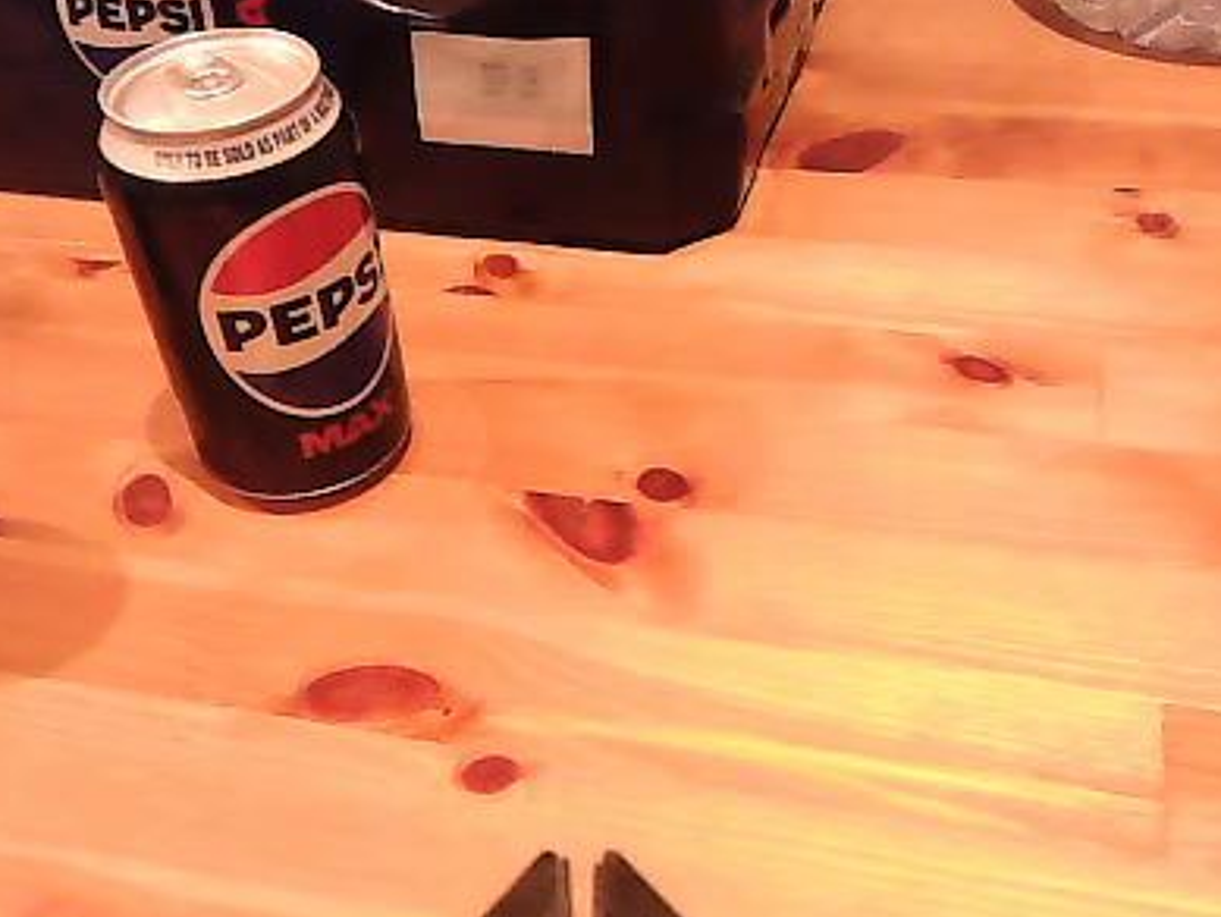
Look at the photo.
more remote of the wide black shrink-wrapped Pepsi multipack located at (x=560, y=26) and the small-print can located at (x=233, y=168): wide black shrink-wrapped Pepsi multipack
